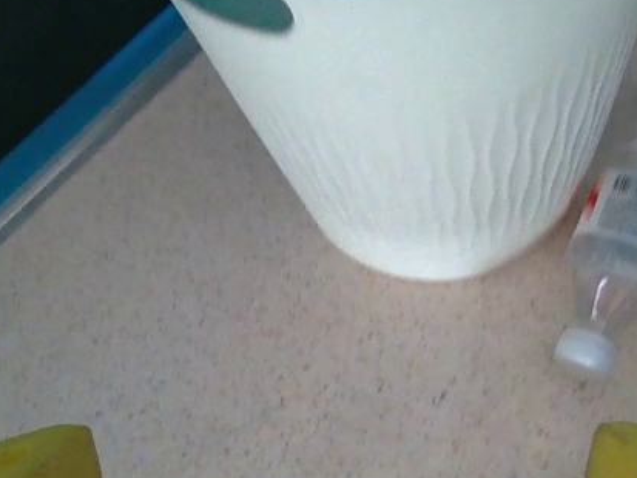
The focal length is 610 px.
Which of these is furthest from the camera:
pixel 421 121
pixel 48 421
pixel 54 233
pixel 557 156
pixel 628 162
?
pixel 54 233

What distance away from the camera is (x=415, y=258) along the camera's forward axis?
384 millimetres

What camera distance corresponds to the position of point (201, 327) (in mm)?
455

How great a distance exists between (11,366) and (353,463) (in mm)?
286

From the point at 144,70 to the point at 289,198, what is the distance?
0.259m

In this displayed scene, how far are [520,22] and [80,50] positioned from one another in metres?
0.537

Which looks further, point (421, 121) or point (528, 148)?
point (528, 148)

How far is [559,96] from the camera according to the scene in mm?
258

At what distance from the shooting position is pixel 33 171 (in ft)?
2.005

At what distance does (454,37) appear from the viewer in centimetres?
20.5

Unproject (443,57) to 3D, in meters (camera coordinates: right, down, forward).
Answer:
(0.045, -0.065, 0.214)

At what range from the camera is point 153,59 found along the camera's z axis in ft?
2.097

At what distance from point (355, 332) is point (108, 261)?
0.731ft

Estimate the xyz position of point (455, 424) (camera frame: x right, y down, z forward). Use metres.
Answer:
(0.086, 0.116, 0.376)

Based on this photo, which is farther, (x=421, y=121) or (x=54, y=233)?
(x=54, y=233)

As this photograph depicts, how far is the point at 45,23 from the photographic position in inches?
22.95

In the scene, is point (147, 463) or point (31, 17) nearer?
point (147, 463)

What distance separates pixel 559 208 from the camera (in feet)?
1.235

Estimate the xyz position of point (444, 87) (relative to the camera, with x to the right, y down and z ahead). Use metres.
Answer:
(0.048, -0.058, 0.229)

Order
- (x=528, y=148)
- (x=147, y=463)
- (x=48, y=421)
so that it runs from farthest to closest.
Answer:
(x=48, y=421), (x=147, y=463), (x=528, y=148)

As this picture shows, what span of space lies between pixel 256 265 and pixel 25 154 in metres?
0.312

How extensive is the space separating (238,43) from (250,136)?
0.961ft

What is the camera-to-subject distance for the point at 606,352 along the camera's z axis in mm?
334
